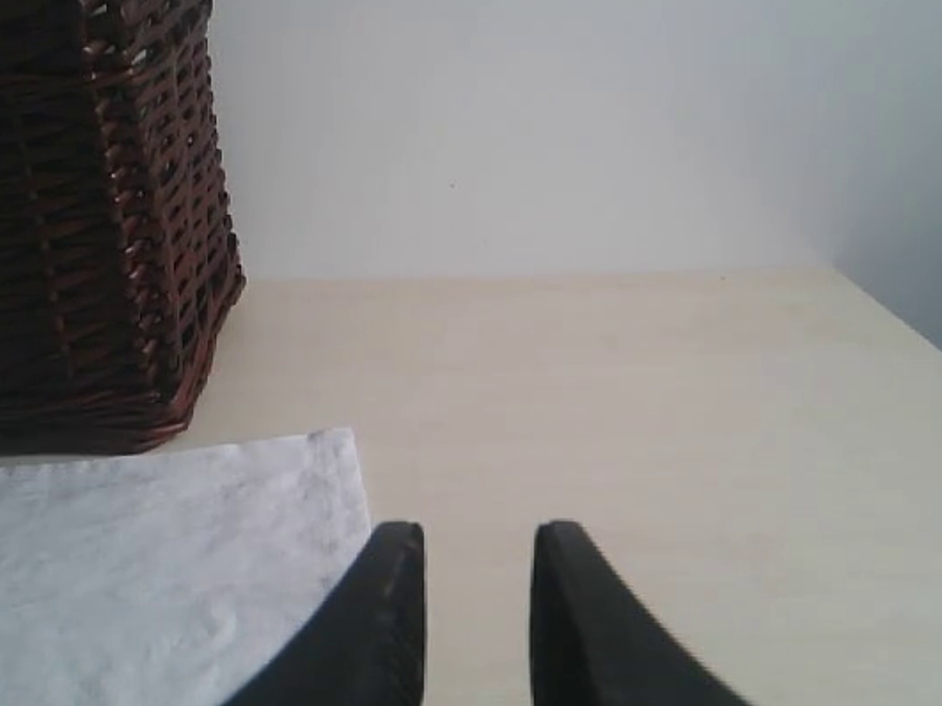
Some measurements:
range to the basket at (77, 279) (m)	0.426
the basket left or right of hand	left
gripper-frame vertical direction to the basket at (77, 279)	down
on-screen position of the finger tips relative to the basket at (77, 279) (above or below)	below
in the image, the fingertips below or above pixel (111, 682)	above
